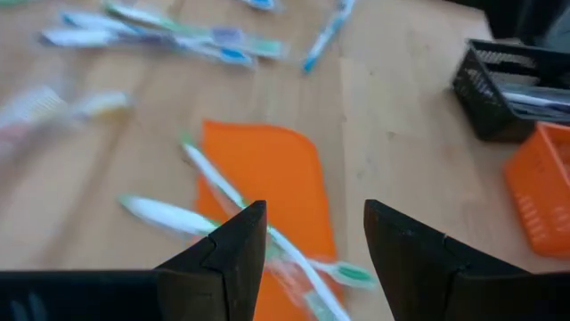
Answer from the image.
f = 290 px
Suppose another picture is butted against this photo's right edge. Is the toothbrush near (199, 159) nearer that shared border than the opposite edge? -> No
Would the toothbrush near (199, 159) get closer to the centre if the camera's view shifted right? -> No
